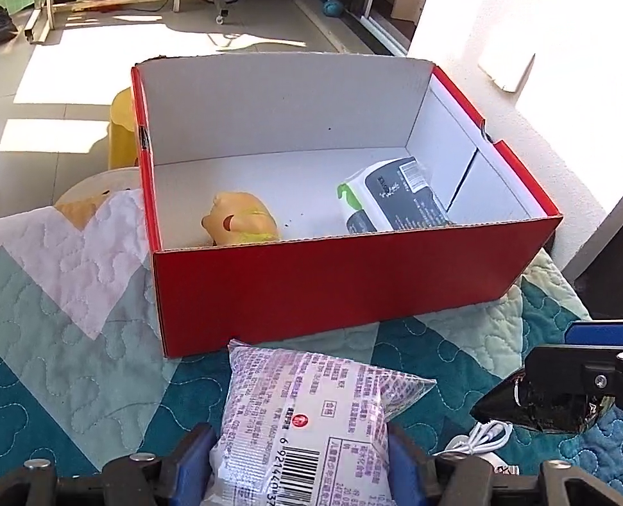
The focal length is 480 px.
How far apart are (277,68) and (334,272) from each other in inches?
8.29

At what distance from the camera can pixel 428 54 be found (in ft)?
3.73

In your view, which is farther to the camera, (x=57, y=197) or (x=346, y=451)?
(x=57, y=197)

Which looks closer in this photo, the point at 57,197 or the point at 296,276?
the point at 296,276

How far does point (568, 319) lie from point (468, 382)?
0.465ft

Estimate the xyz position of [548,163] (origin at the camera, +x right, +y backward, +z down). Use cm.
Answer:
(44.6, -82.2, -18.0)

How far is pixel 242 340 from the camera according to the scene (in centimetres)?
31.2

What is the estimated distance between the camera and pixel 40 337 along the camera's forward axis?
0.970 ft

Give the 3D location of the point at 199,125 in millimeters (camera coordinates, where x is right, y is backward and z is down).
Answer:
(-98, -410, -115)

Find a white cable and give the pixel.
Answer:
[482,443]

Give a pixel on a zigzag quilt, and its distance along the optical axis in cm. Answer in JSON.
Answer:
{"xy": [14, 340], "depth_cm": 28.9}

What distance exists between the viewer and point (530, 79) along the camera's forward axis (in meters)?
0.83

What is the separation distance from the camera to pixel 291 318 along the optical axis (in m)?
0.31

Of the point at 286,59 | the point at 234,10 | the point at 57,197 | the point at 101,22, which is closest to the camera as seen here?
the point at 286,59

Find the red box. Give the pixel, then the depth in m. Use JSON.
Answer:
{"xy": [354, 295], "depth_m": 0.310}

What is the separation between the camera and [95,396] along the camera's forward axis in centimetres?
27.6

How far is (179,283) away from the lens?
24.5cm

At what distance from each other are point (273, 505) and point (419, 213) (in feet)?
0.89

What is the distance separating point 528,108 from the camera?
2.791 feet

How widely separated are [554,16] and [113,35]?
138.7 centimetres
